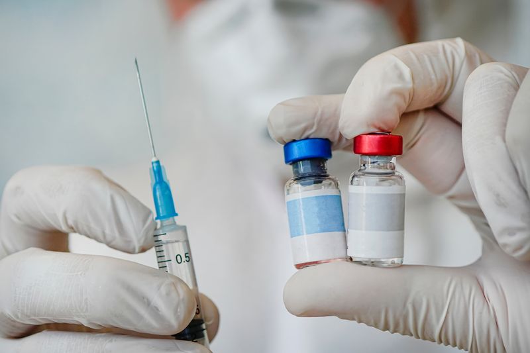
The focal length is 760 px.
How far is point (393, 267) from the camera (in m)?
0.21
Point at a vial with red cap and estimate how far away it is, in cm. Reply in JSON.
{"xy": [377, 202], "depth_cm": 19.9}
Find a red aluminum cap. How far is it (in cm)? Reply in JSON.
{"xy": [378, 144], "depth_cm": 20.1}
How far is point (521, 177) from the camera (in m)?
0.19
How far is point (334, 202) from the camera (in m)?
0.21
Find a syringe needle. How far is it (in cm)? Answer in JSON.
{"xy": [145, 109], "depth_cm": 22.1}
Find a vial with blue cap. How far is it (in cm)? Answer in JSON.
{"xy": [314, 204], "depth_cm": 20.5}
